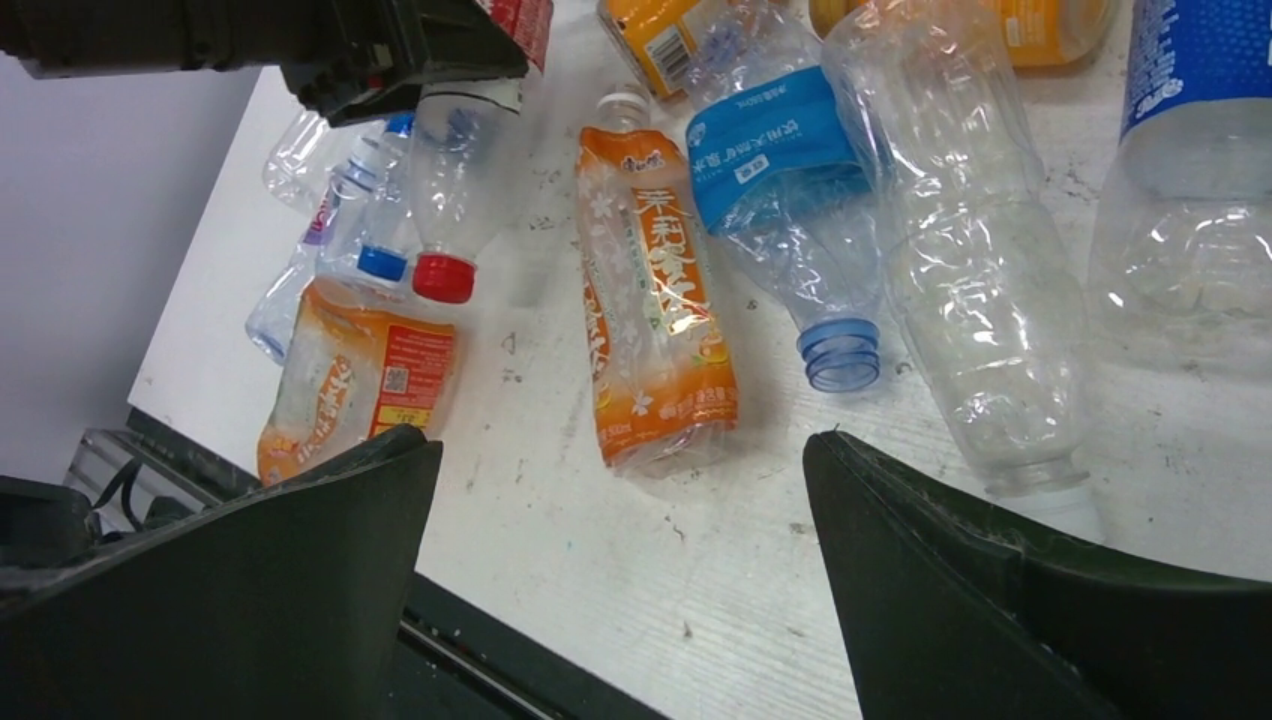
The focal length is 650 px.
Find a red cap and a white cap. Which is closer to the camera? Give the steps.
Red cap: pixel (443, 276), depth ≈ 34.2 cm
White cap: pixel (1062, 509), depth ≈ 21.2 cm
Compare the depths: 21.2 < 34.2
Closer to the camera: white cap
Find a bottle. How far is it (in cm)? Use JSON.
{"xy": [983, 284], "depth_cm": 22.0}
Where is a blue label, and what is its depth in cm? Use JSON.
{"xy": [1199, 60], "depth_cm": 20.1}
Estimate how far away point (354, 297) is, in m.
0.390
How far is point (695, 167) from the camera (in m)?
0.316
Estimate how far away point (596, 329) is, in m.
0.336
